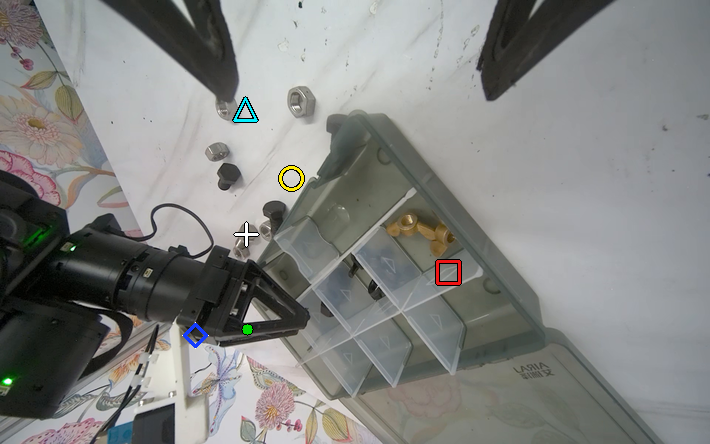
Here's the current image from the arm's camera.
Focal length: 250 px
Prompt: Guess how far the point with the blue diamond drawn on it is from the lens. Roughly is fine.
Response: About 212 millimetres.

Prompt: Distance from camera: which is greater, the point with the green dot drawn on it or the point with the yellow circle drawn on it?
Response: The point with the yellow circle drawn on it.

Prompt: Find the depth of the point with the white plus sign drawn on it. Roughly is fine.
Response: About 356 millimetres.

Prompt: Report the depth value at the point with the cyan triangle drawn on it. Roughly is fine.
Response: About 287 millimetres.

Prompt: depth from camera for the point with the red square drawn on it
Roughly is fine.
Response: About 196 millimetres.

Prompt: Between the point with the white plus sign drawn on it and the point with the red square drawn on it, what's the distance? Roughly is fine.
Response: About 281 millimetres.

